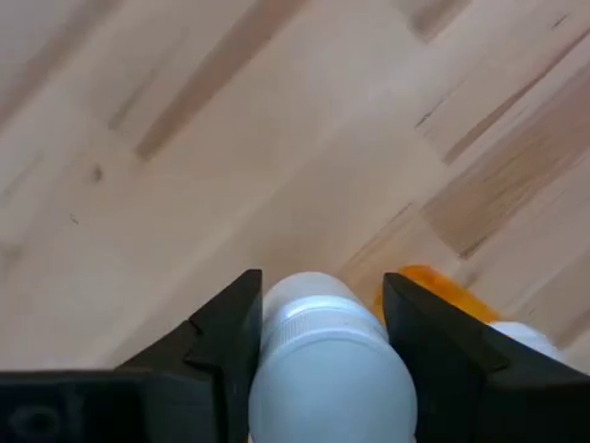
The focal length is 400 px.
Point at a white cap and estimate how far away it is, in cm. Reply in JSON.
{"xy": [332, 394], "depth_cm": 8.0}
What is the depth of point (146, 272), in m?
0.165
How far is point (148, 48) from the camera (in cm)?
14.3
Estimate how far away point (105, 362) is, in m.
0.173
